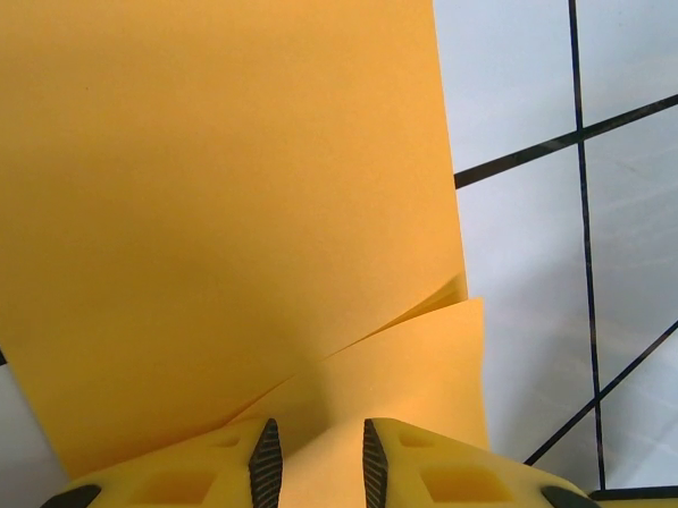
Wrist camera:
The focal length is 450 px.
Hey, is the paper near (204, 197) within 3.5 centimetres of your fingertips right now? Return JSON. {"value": false}
